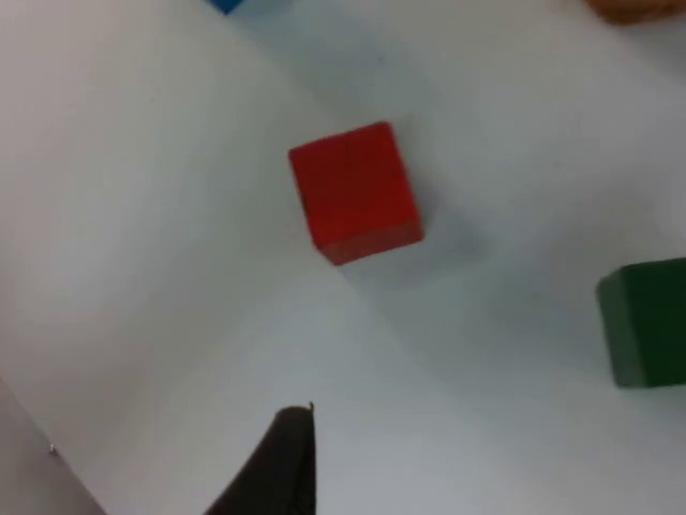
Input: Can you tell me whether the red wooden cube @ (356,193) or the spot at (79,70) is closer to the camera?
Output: It looks like the red wooden cube @ (356,193) is nearer.
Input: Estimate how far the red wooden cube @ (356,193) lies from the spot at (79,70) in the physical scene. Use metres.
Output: Approximately 0.200m.
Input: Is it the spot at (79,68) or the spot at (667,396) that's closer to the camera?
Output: That would be the spot at (667,396).
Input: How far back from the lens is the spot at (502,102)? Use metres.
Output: Around 0.335m.
